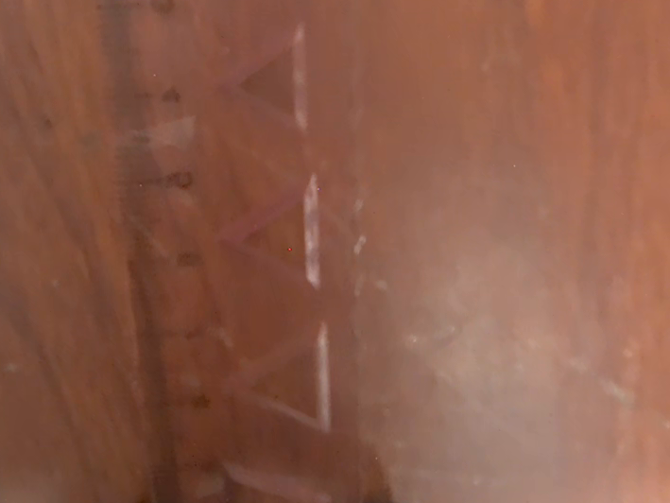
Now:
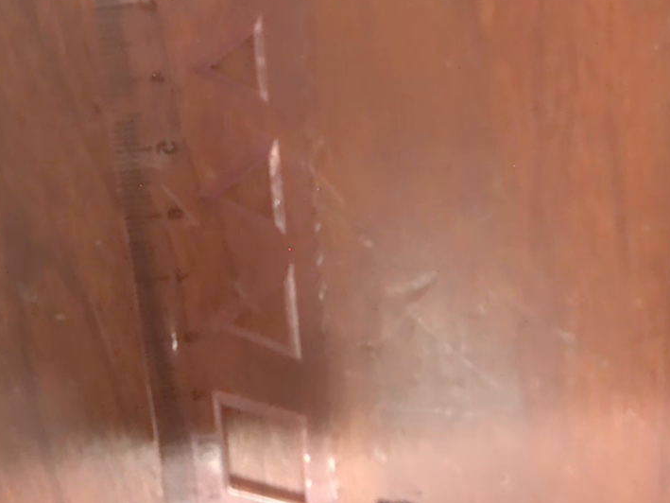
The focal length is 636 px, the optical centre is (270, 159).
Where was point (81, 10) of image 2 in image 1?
[24, 0]
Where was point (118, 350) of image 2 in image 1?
[82, 405]
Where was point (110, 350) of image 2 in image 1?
[72, 405]
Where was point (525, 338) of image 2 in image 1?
[571, 394]
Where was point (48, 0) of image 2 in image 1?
out of view
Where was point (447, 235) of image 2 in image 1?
[478, 274]
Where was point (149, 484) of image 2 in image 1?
out of view
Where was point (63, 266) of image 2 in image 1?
[13, 308]
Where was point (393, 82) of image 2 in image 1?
[414, 88]
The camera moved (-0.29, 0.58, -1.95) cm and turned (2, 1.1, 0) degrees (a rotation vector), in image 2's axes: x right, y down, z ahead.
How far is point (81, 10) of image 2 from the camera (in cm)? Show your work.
Same point in image 1: (24, 0)
Lens distortion: small, but non-square pixels can throw off triangulation
Depth ≈ 9.8 cm
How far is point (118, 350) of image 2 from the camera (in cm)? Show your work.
Same point in image 1: (82, 405)
Lens distortion: small, but non-square pixels can throw off triangulation
Depth ≈ 11.1 cm
